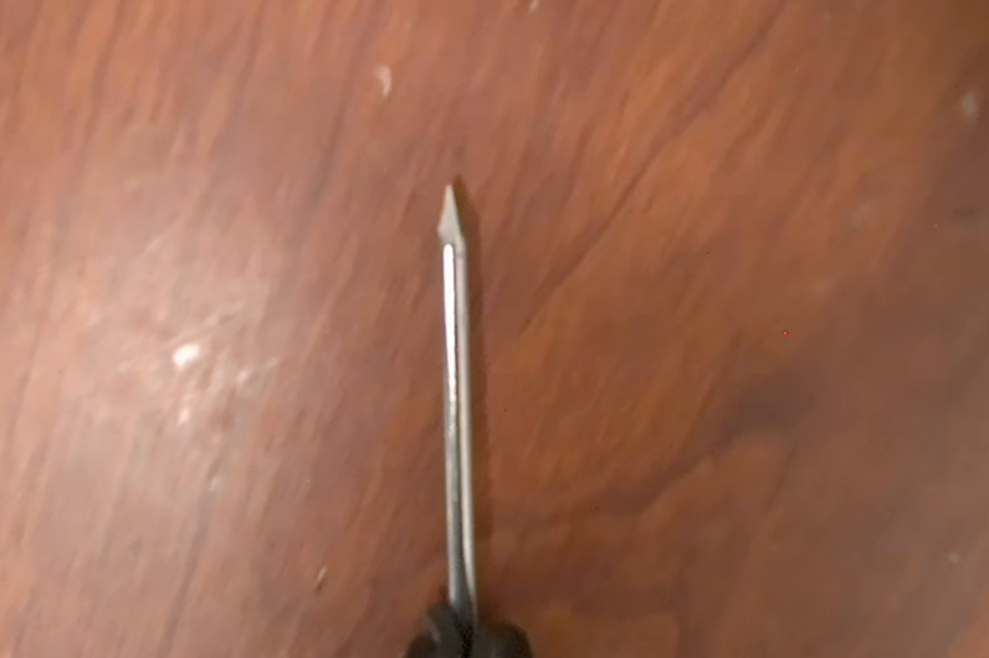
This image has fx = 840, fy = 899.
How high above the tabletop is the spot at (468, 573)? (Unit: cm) Approx. 0.0 centimetres.
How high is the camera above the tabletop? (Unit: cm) Approx. 8.3 centimetres.
